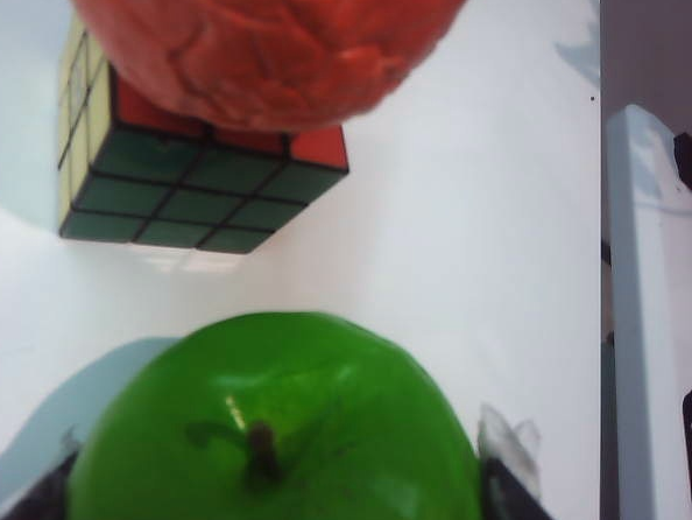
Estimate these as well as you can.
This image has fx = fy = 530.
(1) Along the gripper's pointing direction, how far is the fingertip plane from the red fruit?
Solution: Still 0.013 m.
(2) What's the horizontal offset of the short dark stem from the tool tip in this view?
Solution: Looks like 0.002 m left.
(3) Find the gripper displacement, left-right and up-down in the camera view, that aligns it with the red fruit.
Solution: Move 0.001 m left and 0.069 m up to align with the red fruit.
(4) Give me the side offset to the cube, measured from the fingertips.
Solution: Just about 0.031 m left.
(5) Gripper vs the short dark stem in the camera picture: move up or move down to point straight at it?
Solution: Camera frame says up.
